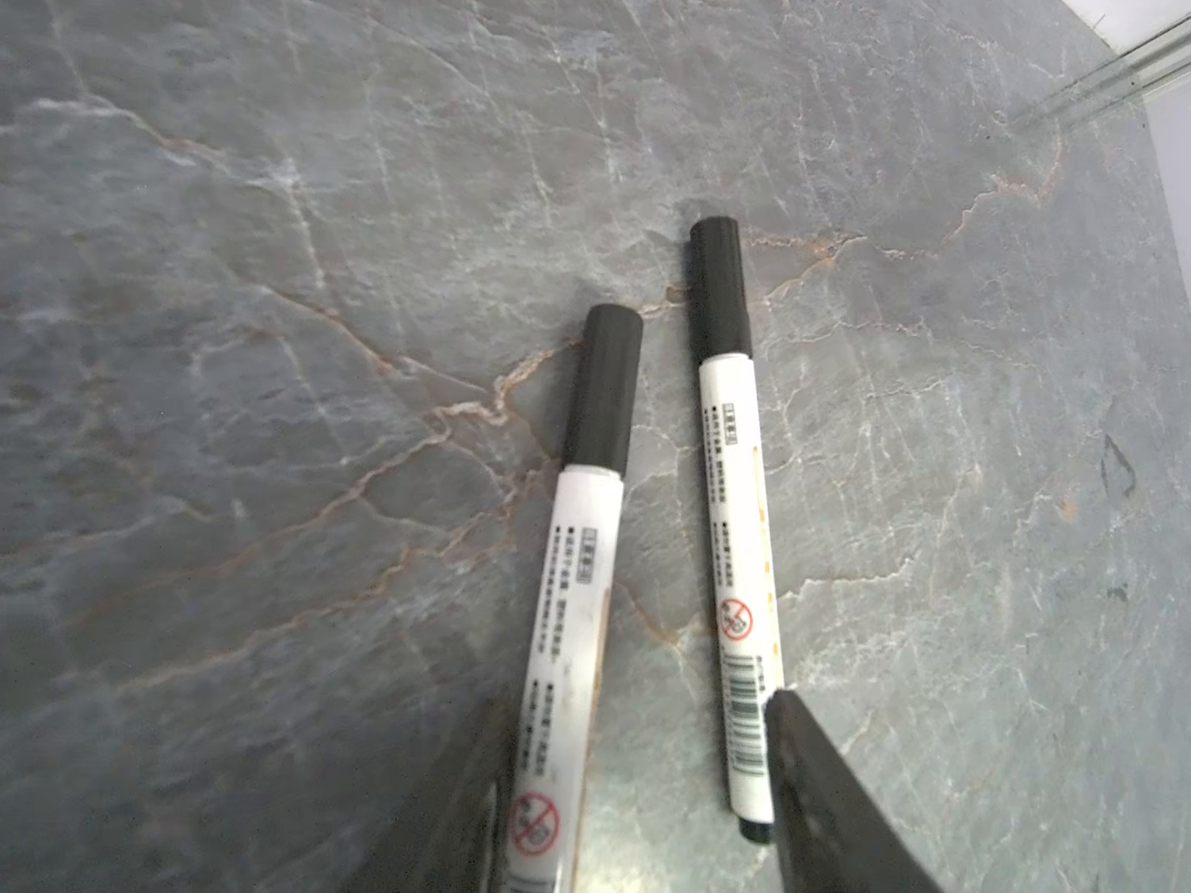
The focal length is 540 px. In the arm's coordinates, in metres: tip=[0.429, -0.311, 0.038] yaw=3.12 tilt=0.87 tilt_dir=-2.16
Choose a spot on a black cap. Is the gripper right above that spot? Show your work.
Black cap: at (598, 429)
Where the gripper would land: (623, 733)
Offset right in the picture ≈ -0.002 m
Offset up in the picture ≈ 0.052 m
Picture right, in the arm's axes = (cos(yaw), sin(yaw)) = (cos(3.12), sin(3.12)) = (-1.000, 0.022)
Picture up, in the arm's axes = (-sin(yaw), cos(yaw)) = (-0.022, -1.000)
Move = offset right × picture right + offset up × picture up = -0.002 × (-1.000, 0.022) + 0.052 × (-0.022, -1.000) = (0.001, -0.052) m
Target = tip + move = (0.429, -0.311) + (0.001, -0.052) = (0.430, -0.363) m
Length of the move = √(0.001² + (-0.052)²) = 0.052 m
Lined up (within 0.02 m)? 0.052 ≥ 0.02, so no
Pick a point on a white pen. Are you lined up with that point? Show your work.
White pen: at (588, 492)
Where the gripper would land: (623, 733)
Offset right in the picture ≈ -0.004 m
Offset up in the picture ≈ 0.039 m
Picture right, in the arm's axes = (cos(yaw), sin(yaw)) = (cos(3.12), sin(3.12)) = (-1.000, 0.022)
Picture up, in the arm's axes = (-sin(yaw), cos(yaw)) = (-0.022, -1.000)
Move = offset right × picture right + offset up × picture up = -0.004 × (-1.000, 0.022) + 0.039 × (-0.022, -1.000) = (0.003, -0.039) m
Target = tip + move = (0.429, -0.311) + (0.003, -0.039) = (0.432, -0.350) m
Length of the move = √(0.003² + (-0.039)²) = 0.039 m
Lined up (within 0.02 m)? 0.039 ≥ 0.02, so no
